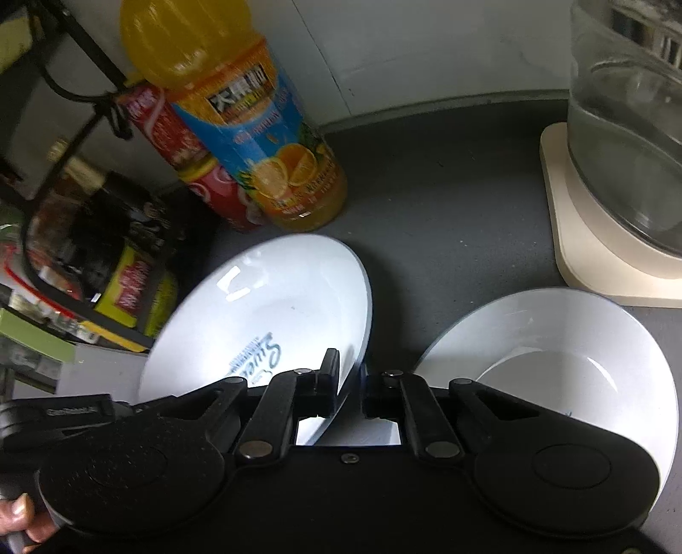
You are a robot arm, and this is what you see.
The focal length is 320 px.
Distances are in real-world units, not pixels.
The point at <139, 289> is how far from the point at <180, 134>? Tell me briefly. Answer: Around 13.6 cm, point to point.
Give me the range from the camera to the grey bench at pixel <460, 213>. Answer in a sentence. If it isn't there, say "none". Answer: It's roughly 23.2 cm from the lens.
From the camera, how far is the orange juice bottle at pixel <255, 141>? Tell me briefly. If it isn't there, say "none". Answer: 18.7 cm.
